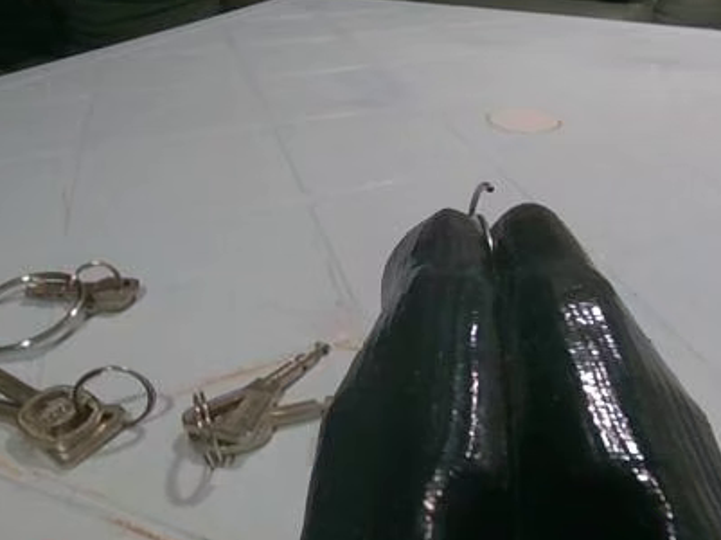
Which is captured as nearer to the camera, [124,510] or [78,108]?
[124,510]

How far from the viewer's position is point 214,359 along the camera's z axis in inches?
9.99

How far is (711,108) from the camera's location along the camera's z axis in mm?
492

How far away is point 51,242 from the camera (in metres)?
0.324

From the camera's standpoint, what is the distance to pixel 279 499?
0.203 metres

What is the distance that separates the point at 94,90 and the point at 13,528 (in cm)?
38.6

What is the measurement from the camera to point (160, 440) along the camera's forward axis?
22.3 cm

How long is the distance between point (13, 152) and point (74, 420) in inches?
9.74

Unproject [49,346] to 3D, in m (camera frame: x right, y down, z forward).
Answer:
(-0.105, 0.025, 0.261)

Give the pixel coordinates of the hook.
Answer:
(475, 198)

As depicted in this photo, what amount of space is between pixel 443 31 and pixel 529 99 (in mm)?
234

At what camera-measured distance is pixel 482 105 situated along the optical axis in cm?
49.5

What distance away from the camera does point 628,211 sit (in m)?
0.352

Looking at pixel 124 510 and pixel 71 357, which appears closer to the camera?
pixel 124 510

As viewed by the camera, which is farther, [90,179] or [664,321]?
[90,179]

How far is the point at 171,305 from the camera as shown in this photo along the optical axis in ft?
0.927

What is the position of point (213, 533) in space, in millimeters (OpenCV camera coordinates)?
(-37, 66, 195)

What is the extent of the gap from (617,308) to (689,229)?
11.62 inches
